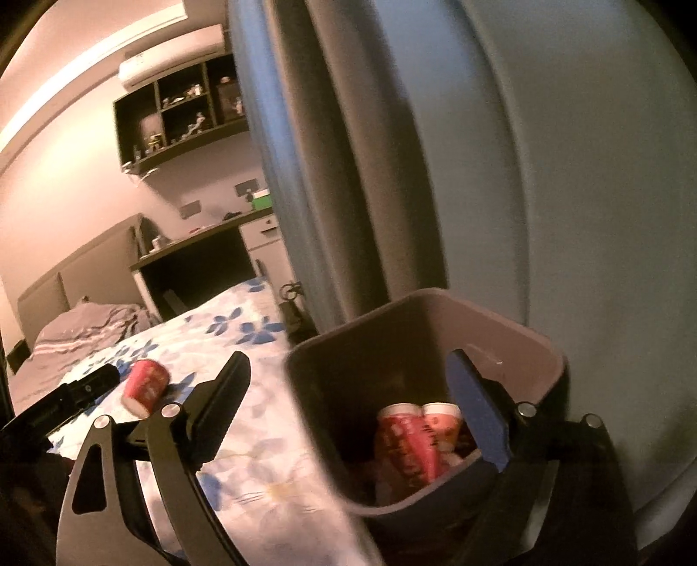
The distance between the lens and point (271, 423) is 25.7 centimeters.
The camera's distance to point (393, 281) comes out to 38.0 centimeters.
Point (167, 334) and point (392, 284) differ in depth, and the closer of them is point (392, 284).
Depth-wise, point (198, 376) exceeds point (300, 393) by 11.2 centimeters.
